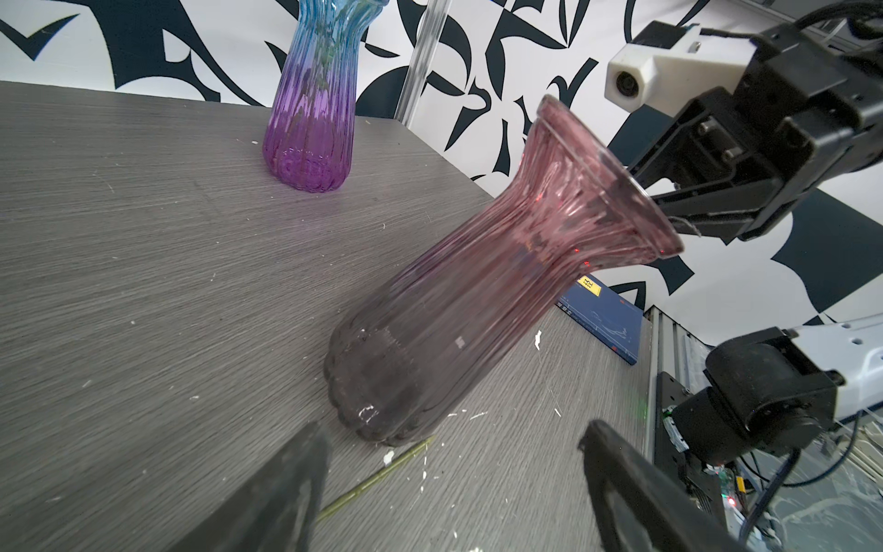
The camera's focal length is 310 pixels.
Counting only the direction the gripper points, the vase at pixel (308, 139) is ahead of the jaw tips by 33 centimetres.
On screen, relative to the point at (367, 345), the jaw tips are lower.
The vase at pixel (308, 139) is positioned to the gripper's left.
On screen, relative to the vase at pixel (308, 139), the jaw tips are lower.
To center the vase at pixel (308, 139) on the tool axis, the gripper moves 17 centimetres left and 5 centimetres up.
